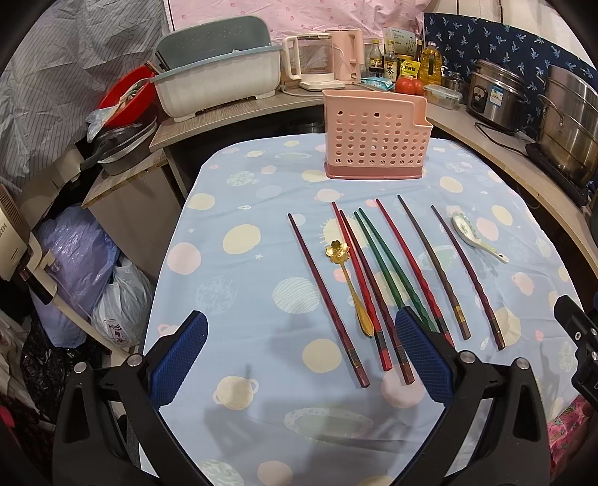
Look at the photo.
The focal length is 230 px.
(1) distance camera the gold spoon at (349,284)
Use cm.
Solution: Roughly 24.3 cm.
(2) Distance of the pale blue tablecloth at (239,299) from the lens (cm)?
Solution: Roughly 23.9 cm.
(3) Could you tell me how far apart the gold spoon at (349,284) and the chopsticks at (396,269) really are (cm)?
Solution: Roughly 6.0 cm.
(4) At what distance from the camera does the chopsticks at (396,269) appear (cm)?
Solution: Roughly 24.9 cm.
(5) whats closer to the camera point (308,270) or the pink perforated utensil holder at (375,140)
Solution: Point (308,270).
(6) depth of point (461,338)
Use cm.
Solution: Roughly 18.1 cm.
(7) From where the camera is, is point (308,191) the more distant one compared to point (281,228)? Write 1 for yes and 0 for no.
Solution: 1
